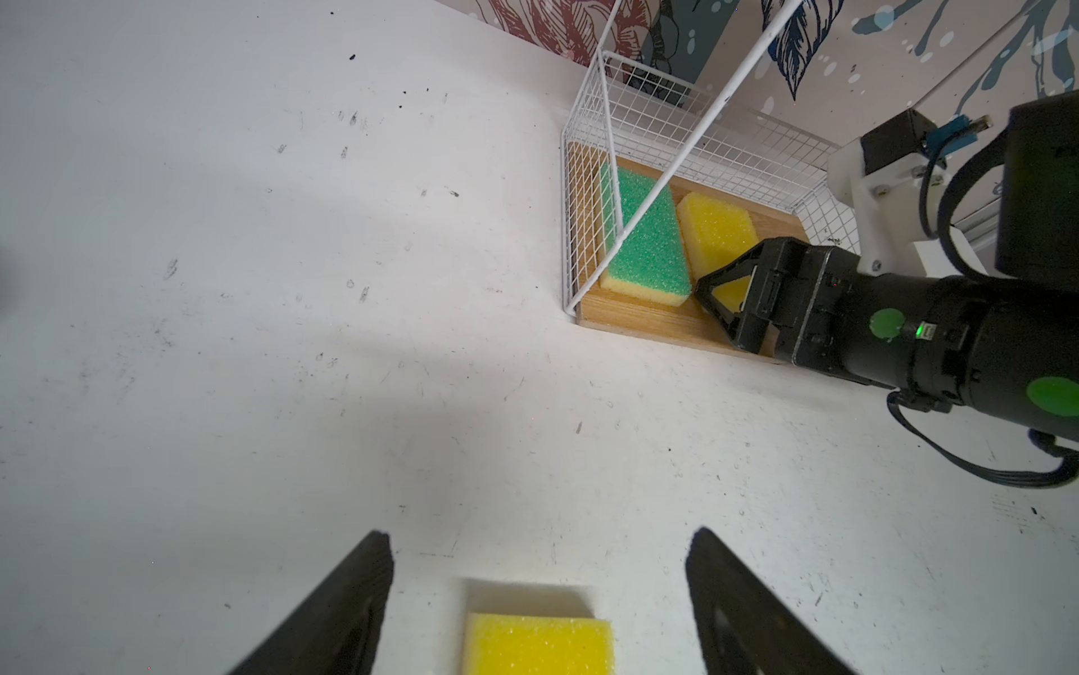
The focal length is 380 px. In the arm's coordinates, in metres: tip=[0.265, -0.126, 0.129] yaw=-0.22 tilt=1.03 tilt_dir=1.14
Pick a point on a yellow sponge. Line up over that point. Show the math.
Yellow sponge: pixel (511, 645)
Spot straight below the gripper: (455, 558)
Offset right in the image ≈ 0.024 m
Offset up in the image ≈ -0.031 m
Image right, in the arm's axes = (cos(yaw), sin(yaw)) = (cos(-0.22), sin(-0.22)) = (0.976, -0.218)
Image up, in the arm's axes = (-sin(yaw), cos(yaw)) = (0.218, 0.976)
Move = offset right × image right + offset up × image up = 0.024 × (0.976, -0.218) + (-0.031) × (0.218, 0.976) = (0.017, -0.035) m
Target = tip + move = (0.265, -0.126) + (0.017, -0.035) = (0.282, -0.161) m
Length of the move = √(0.017² + (-0.035)²) = 0.039 m
Already lined up (within 0.02 m)? 0.039 ≥ 0.02, so no
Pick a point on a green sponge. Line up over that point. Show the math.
Green sponge: pixel (646, 273)
Spot straight below the gripper: (455, 558)
Offset right in the image ≈ 0.116 m
Offset up in the image ≈ 0.170 m
Image right, in the arm's axes = (cos(yaw), sin(yaw)) = (cos(-0.22), sin(-0.22)) = (0.976, -0.218)
Image up, in the arm's axes = (-sin(yaw), cos(yaw)) = (0.218, 0.976)
Move = offset right × image right + offset up × image up = 0.116 × (0.976, -0.218) + 0.170 × (0.218, 0.976) = (0.150, 0.141) m
Target = tip + move = (0.265, -0.126) + (0.150, 0.141) = (0.415, 0.015) m
Length of the move = √(0.150² + 0.141²) = 0.206 m
Already lined up (within 0.02 m)? 0.206 ≥ 0.02, so no
